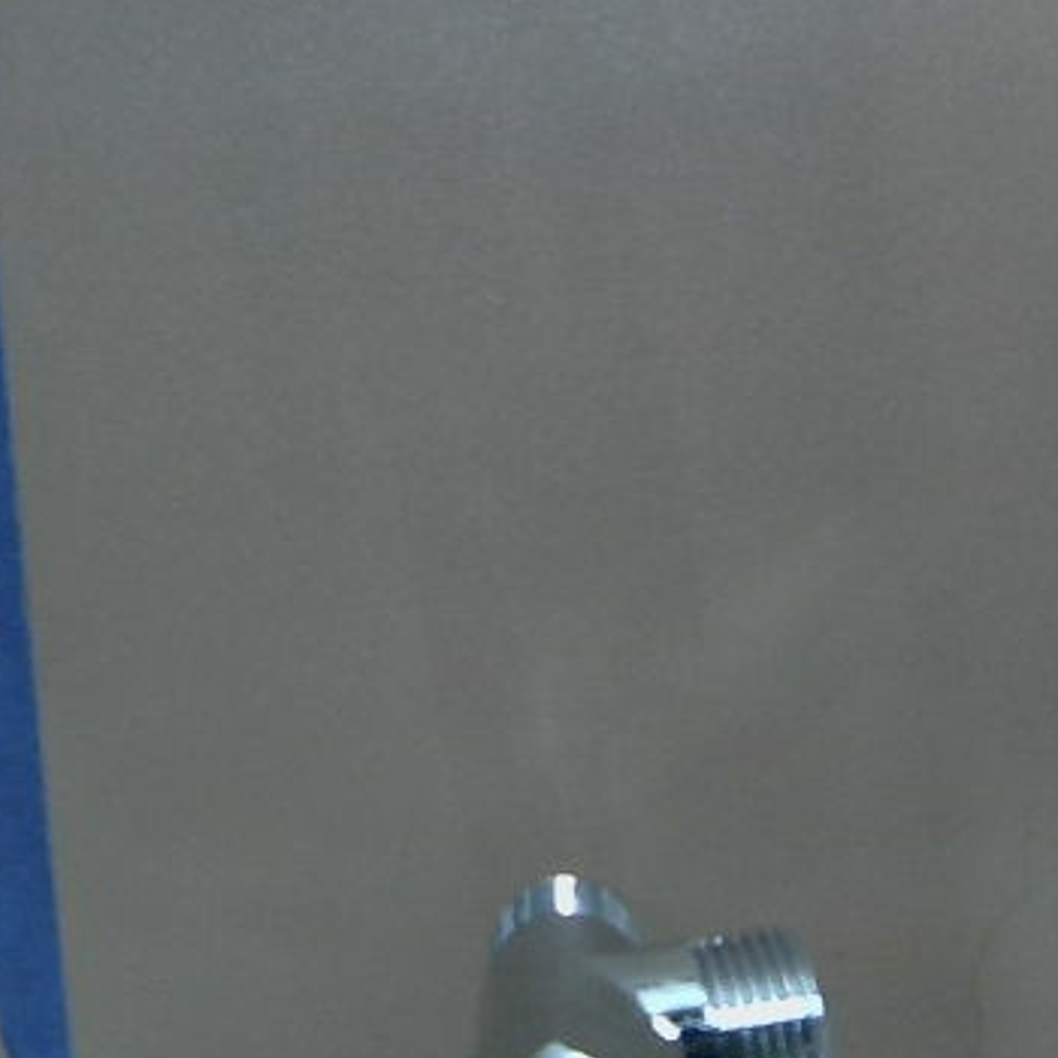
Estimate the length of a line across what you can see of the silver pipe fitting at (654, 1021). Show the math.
Physical size: about 3.8 cm
Edge pixels: (482, 1021), (823, 1021)
Size in the image = 823 - 482 = 341 px
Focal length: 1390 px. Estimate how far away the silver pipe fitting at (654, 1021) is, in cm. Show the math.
Depth = focal length * physical size / size in the image = 1390 * 3.8 / 341 = 15.5 cm
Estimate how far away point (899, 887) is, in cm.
19.2
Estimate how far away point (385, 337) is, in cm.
18.9
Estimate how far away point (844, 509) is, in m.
0.189
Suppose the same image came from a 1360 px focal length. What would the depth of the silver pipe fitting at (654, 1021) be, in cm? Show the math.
Depth = focal length * physical size / size in the image = 1360 * 3.8 / 341 = 15.2 cm
